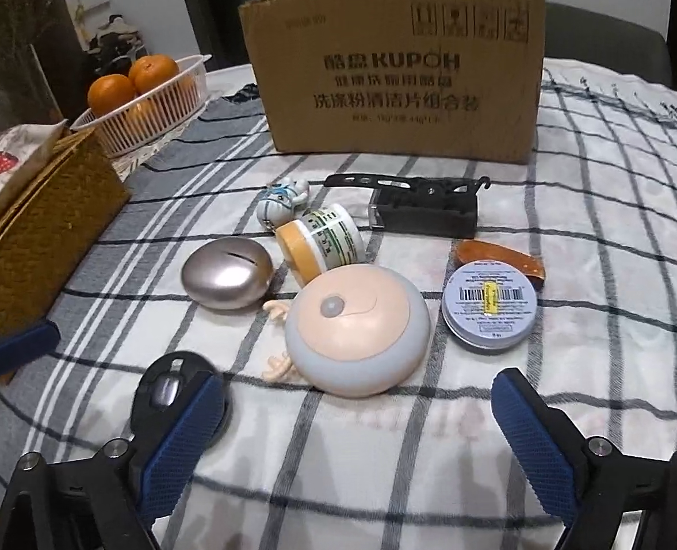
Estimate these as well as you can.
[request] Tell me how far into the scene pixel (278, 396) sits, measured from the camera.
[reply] 16.9 cm.
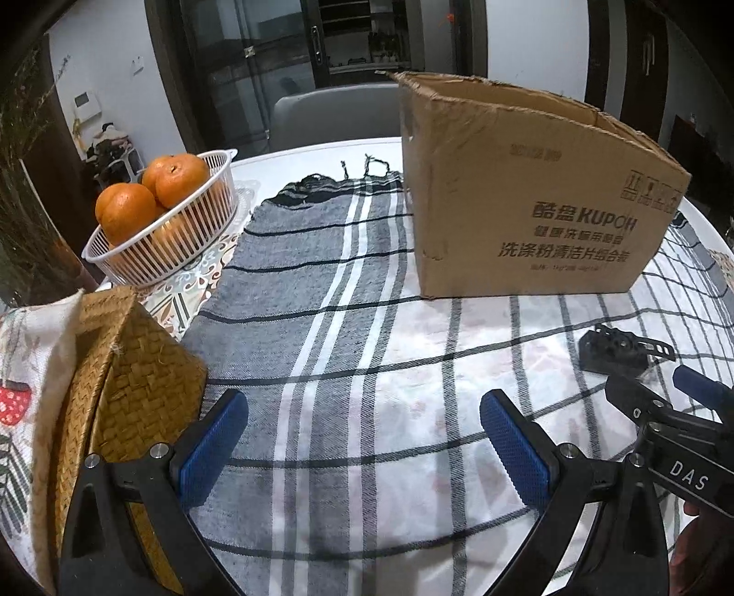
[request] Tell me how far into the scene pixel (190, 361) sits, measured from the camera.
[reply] 17.6 cm.
